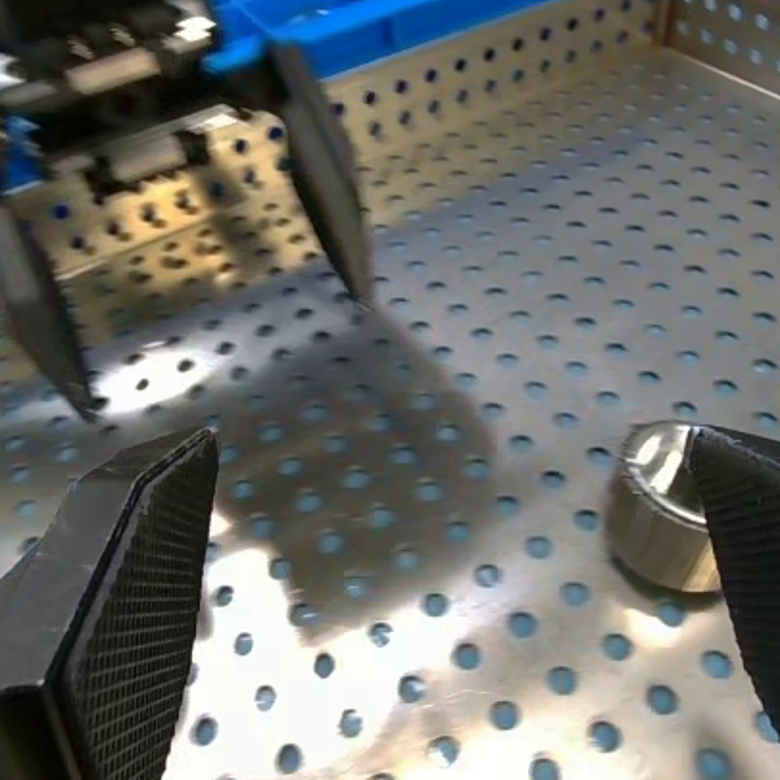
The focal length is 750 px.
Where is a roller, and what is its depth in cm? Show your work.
Location: (663, 496)
Opposite edges: (645, 427), (668, 590)
Size in the image = sqrt((668 - 645)^2 + (590 - 427)^2) = 165 px
Actual size: about 3.7 cm
Depth = focal length * actual size / size in the image = 750 * 3.7 / 165 = 16.8 cm
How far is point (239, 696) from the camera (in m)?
0.175
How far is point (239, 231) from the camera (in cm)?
30.4
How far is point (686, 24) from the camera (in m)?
0.343
